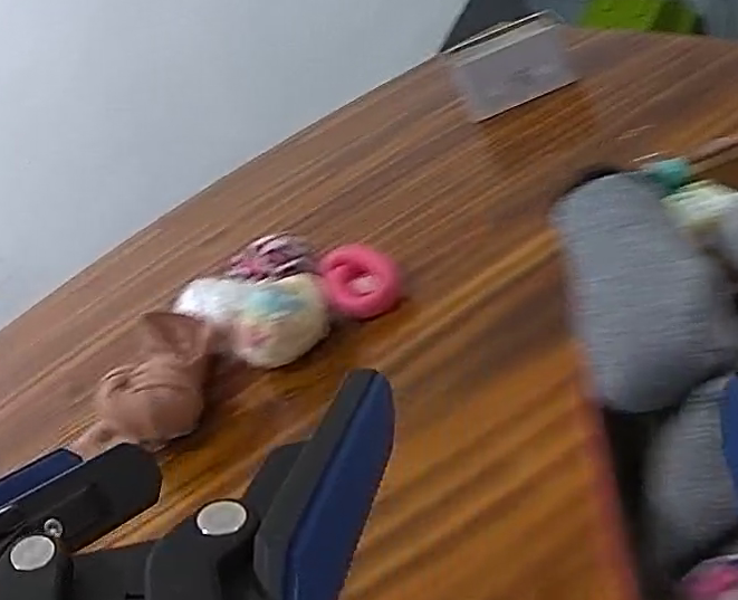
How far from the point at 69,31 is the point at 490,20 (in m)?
1.31

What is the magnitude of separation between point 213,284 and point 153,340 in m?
0.07

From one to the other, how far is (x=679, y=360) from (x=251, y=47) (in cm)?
193.2

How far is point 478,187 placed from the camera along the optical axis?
508 mm

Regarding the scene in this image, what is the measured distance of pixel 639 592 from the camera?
0.15 metres

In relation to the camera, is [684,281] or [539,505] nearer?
[684,281]

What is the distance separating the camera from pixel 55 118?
6.128ft

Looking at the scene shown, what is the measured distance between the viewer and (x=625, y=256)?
0.20 m

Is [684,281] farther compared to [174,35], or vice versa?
[174,35]

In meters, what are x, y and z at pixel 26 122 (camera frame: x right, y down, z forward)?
(-1.070, -0.476, 1.854)

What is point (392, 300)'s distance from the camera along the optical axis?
0.43 metres

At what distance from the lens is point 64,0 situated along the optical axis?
1.73 metres

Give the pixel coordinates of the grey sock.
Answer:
(642,310)

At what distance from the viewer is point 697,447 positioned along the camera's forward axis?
17.0 centimetres

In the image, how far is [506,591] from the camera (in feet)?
0.77

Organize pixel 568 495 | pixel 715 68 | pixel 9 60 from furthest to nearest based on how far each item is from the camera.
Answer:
pixel 9 60 > pixel 715 68 > pixel 568 495

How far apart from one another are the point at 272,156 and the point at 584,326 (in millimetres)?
689

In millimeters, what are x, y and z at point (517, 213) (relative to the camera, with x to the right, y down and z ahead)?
(99, -57, 448)
